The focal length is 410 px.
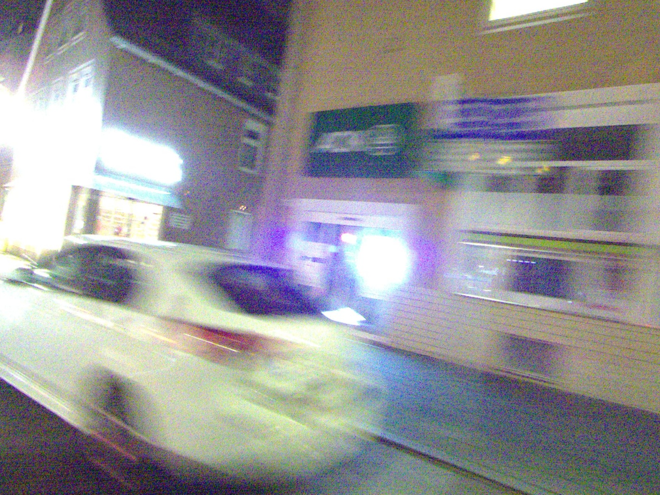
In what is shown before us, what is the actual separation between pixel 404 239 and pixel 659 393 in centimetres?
451

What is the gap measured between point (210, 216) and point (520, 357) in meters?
11.9

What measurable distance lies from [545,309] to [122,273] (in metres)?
6.04

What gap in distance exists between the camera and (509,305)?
22.0 ft

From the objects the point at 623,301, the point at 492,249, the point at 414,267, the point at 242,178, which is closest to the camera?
the point at 623,301

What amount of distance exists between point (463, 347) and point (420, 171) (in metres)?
3.07

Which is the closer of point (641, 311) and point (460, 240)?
point (641, 311)

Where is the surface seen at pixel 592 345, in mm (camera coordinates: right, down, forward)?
(3988, 1433, 6063)

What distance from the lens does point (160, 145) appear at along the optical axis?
1371 centimetres

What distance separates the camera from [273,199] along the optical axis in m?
9.90

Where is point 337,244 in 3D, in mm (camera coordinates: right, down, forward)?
(222, -80, 12427)

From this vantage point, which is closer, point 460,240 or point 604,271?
point 604,271

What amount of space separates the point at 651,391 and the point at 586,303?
1.40 meters

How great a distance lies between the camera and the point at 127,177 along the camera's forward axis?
513 inches

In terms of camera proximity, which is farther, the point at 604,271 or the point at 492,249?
the point at 492,249

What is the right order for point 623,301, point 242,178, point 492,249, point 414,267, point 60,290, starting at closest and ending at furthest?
point 60,290 → point 623,301 → point 492,249 → point 414,267 → point 242,178

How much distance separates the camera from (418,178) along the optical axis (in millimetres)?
7986

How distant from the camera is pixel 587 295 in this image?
20.6ft

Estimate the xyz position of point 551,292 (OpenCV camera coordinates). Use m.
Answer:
(3.60, 0.71, 6.53)

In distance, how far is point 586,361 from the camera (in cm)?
607

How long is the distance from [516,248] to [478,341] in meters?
1.66

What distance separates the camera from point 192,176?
576 inches

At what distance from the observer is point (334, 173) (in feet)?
29.2
